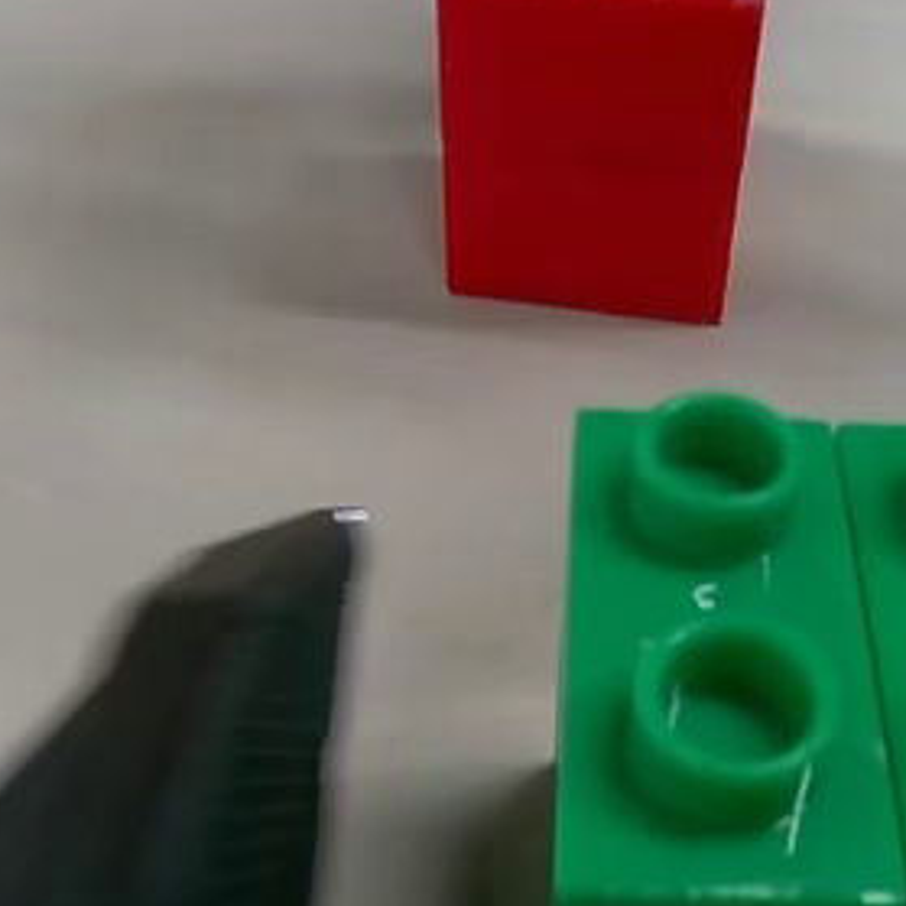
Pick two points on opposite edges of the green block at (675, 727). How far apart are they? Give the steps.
Physical size ≈ 1.7 cm
Edge pixels: (559, 724), (881, 735)
Apparent size = √((881 − 559)² + (735 − 724)²) = 322 px
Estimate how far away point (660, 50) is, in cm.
12.0
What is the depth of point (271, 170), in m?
0.154
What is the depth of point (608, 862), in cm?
6.1
